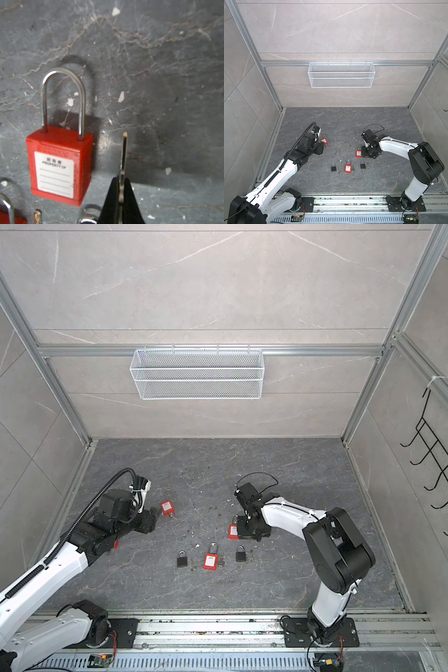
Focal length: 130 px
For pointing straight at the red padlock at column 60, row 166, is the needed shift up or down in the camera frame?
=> Up
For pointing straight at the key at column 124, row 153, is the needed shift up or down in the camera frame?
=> Up
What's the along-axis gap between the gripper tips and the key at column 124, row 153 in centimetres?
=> 0.9cm
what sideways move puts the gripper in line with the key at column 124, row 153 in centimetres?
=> 0.4cm right
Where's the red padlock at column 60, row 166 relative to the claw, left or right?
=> Left
